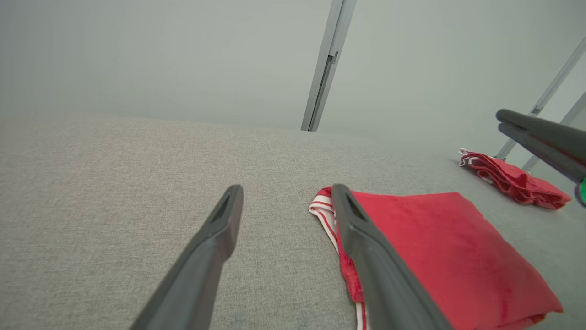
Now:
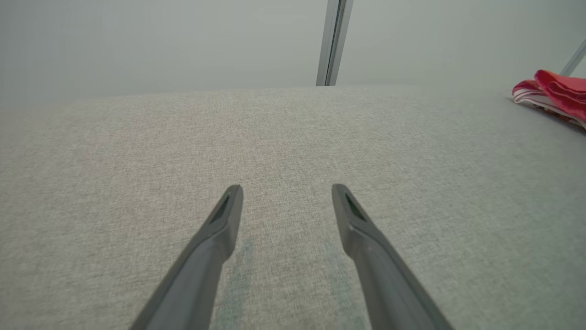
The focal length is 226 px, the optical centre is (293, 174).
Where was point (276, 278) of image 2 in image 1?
[246, 242]
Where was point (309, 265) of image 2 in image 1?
[265, 238]
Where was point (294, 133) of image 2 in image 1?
[271, 163]
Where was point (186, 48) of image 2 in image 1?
[198, 84]
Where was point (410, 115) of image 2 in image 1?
[356, 161]
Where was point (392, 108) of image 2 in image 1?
[345, 155]
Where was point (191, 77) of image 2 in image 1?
[198, 107]
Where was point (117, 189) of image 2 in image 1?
[153, 184]
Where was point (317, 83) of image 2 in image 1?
[301, 127]
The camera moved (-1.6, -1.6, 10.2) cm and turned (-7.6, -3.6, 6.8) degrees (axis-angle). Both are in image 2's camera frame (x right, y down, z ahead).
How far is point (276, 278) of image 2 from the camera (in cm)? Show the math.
Same point in image 1: (246, 242)
Lens distortion: small
Without the rotation = (246, 242) rotated by (7.6, 3.6, -6.8) degrees = (268, 214)
Disparity in y = 214 - 278 = -64 px
Pixels from centre = 214 - 174 = 40 px
Depth = (focal length * move down - pixels from centre * move ahead) / disparity = (226 * (-1.6) - 40 * 10.2) / (-64) = (-361.6 - 408) / (-64) = -769.6 / (-64) = 12.0 cm
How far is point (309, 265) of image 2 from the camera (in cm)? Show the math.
Same point in image 1: (265, 238)
Lens distortion: small
Without the rotation = (265, 238) rotated by (7.6, 3.6, -6.8) degrees = (286, 208)
Disparity in y = 208 - 265 = -57 px
Pixels from centre = 208 - 174 = 34 px
Depth = (focal length * move down - pixels from centre * move ahead) / disparity = (226 * (-1.6) - 34 * 10.2) / (-57) = (-361.6 - 346.8) / (-57) = -708.4 / (-57) = 12.4 cm
